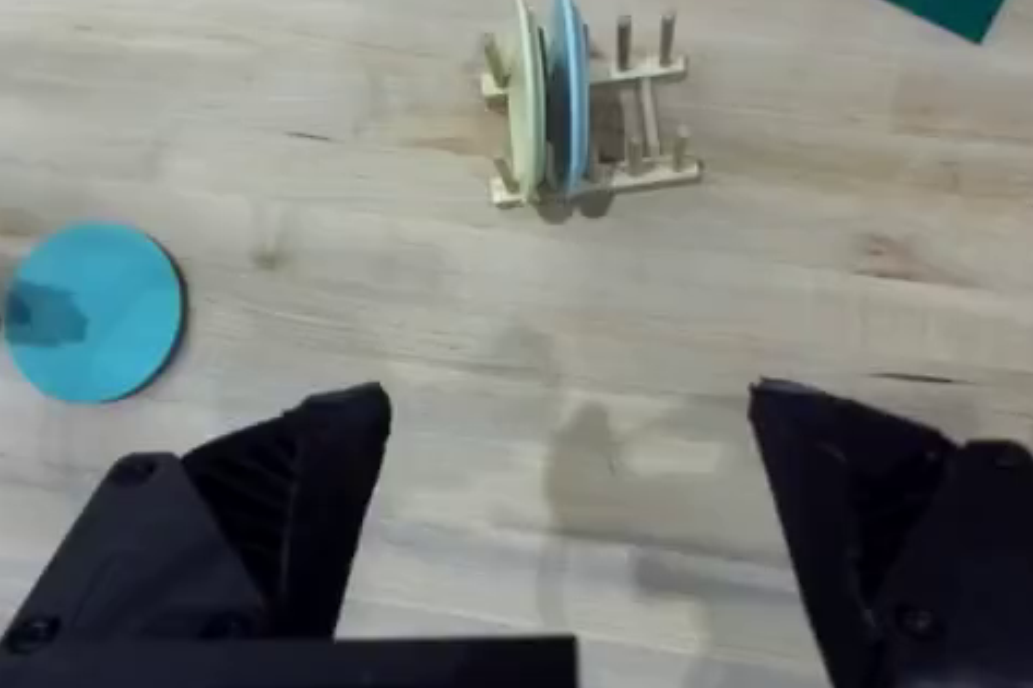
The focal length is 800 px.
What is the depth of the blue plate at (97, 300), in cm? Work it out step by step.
Real size ≈ 11.4 cm
Edges: (95, 223), (95, 400)
Size in pixels = 400 - 223 = 177 px
Distance from the camera = focal length * real size / size in pixels = 800 * 11.4 / 177 = 51.5 cm
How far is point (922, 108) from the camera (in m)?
0.494
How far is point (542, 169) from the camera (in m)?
0.423
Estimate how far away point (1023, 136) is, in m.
0.489
